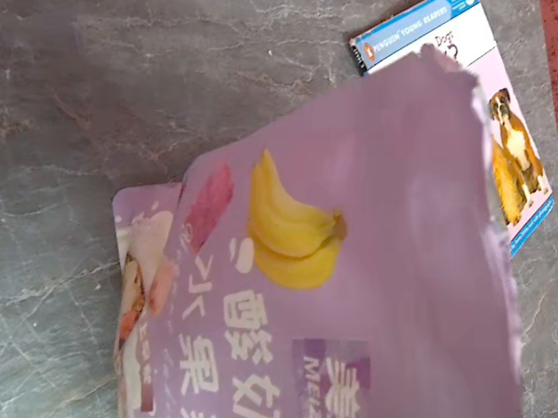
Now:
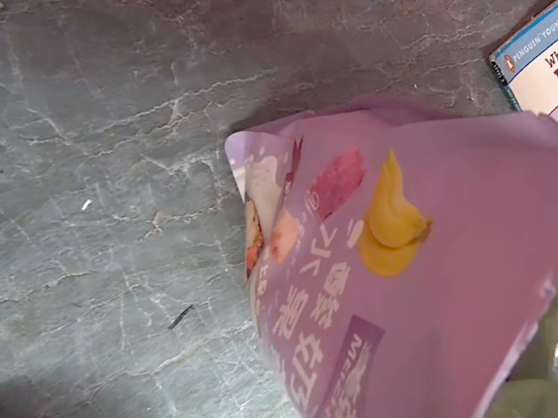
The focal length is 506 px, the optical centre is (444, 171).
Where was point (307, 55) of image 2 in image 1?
out of view
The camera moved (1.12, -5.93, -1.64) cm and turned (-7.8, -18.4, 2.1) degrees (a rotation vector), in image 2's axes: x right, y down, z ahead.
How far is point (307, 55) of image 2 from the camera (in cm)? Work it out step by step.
In image 1: out of view, so can't triangulate
Depth by eye ≈ 31.1 cm
